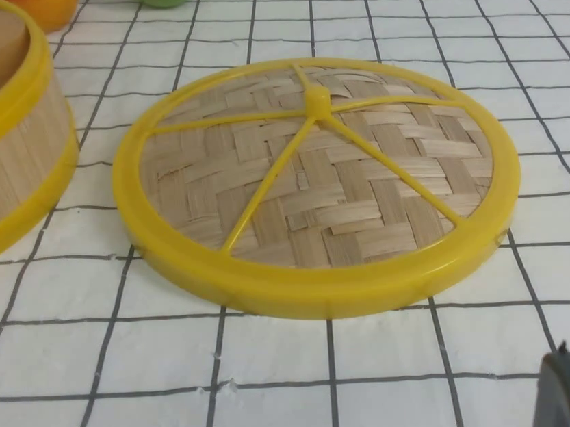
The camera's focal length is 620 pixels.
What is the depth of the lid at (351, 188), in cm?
31.7
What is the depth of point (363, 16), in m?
0.512
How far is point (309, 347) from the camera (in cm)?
26.7
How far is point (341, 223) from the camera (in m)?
0.286
